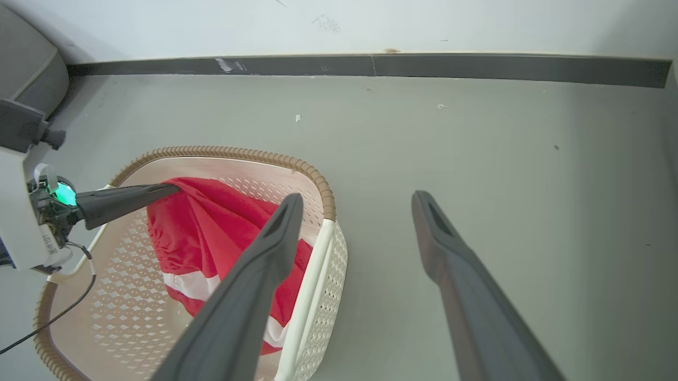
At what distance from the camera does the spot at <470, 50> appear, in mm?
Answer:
Close to 399 mm.
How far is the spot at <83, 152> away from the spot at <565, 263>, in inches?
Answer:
About 36.6 in, straight-line.
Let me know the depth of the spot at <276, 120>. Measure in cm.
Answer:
About 50.8 cm.
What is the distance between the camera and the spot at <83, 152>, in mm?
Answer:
Somewhere near 633 mm.
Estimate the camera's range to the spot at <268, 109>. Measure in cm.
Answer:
Somewhere near 52.9 cm.
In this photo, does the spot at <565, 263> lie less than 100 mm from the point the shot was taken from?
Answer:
No
